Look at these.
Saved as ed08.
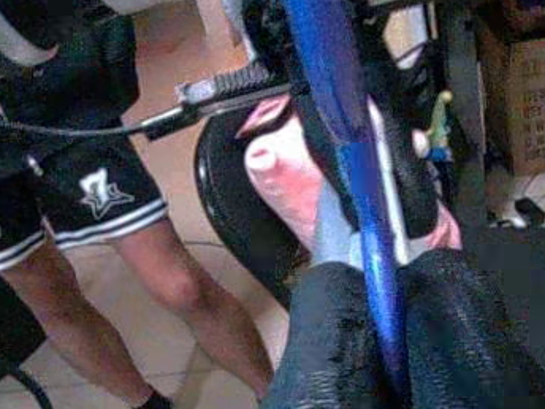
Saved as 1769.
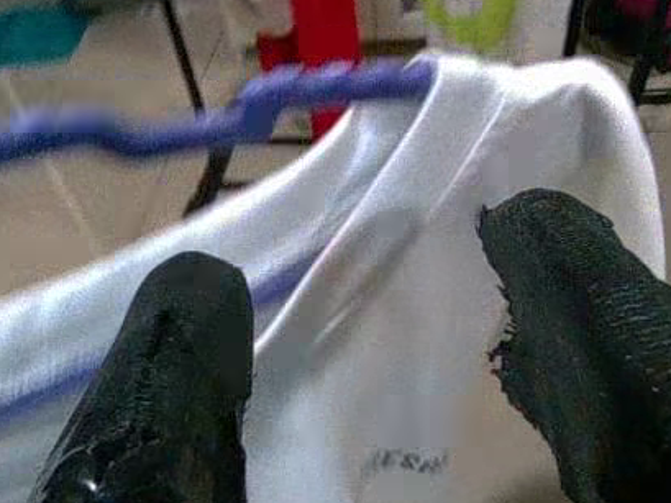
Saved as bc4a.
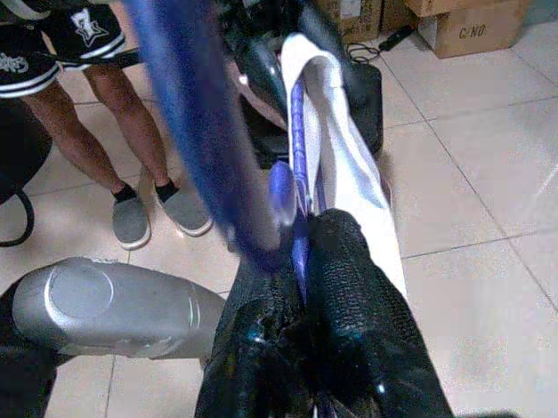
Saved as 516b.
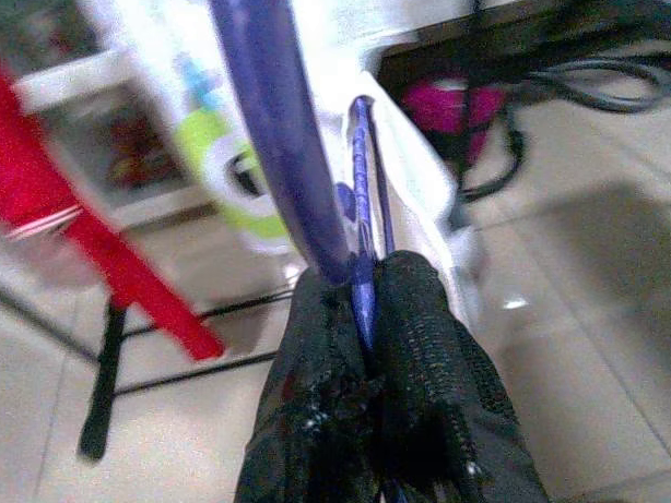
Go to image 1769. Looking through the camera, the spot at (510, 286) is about 9.2 cm away.
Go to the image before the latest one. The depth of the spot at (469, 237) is 99.1 cm.
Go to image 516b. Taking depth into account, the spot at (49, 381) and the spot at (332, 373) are 108.1 cm apart.
